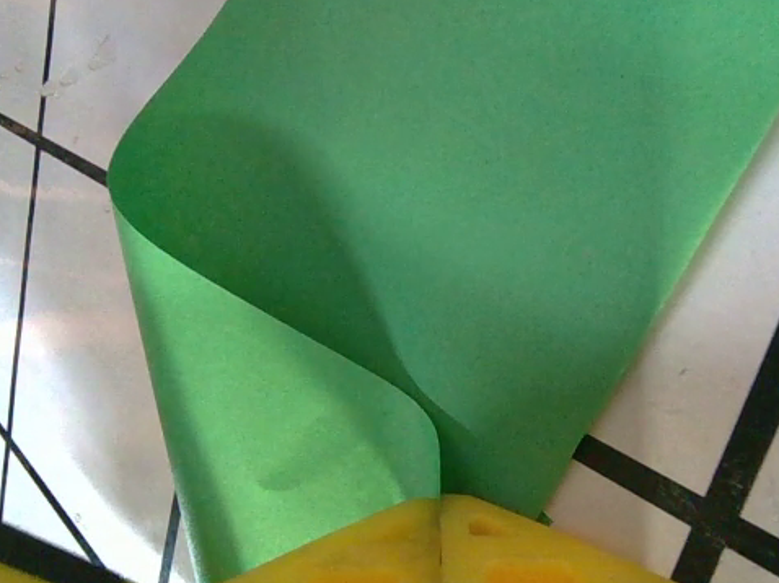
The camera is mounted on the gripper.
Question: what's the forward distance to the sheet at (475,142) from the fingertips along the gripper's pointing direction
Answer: Approximately 0.9 inches.

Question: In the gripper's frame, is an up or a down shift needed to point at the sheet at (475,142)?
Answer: Up.

